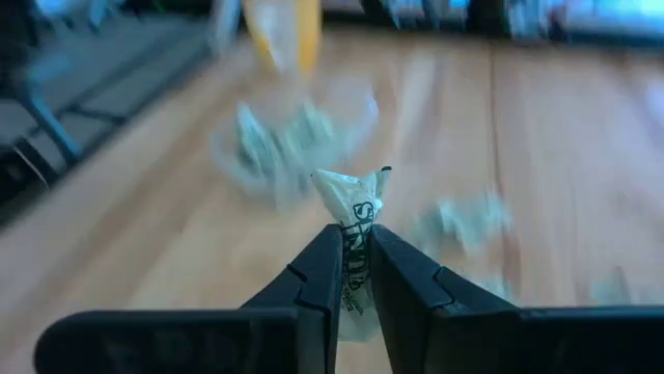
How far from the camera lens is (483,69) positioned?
433 mm

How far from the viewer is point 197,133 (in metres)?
0.353

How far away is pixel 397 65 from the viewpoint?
446 mm

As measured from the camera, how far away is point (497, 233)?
0.821 ft

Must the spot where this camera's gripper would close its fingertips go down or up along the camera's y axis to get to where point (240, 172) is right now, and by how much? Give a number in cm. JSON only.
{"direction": "up", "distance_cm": 2.8}

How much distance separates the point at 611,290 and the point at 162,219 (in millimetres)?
322

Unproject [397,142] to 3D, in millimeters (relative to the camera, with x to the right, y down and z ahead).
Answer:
(67, -42, 330)

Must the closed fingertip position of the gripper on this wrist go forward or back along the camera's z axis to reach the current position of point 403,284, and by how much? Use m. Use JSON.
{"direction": "back", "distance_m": 0.033}

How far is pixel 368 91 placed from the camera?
0.400 metres

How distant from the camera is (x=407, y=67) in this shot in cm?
44.3

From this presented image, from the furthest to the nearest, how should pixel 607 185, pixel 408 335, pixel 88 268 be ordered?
pixel 607 185
pixel 88 268
pixel 408 335

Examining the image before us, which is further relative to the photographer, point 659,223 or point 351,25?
point 351,25

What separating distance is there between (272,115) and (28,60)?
2.081 feet

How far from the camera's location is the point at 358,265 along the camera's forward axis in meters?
0.103

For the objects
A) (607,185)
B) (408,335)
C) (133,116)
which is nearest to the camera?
(408,335)

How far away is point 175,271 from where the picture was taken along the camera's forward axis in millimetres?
237

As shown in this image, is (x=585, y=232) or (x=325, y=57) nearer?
(x=585, y=232)

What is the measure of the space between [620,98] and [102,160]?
555 millimetres

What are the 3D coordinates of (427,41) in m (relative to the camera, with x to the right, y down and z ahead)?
(0.146, -0.214, 0.500)

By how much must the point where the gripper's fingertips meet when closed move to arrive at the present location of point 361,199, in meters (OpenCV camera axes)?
(0.000, -0.014, 0.004)

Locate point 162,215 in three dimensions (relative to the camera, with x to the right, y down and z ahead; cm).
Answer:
(-13.6, 2.4, 27.4)

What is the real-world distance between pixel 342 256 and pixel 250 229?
17.2 cm

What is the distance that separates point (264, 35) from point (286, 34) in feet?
0.098

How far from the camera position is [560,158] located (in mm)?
306

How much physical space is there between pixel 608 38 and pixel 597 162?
27.7cm

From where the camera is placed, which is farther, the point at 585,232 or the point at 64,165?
the point at 64,165

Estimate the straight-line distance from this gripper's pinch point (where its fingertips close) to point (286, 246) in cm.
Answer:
14.8
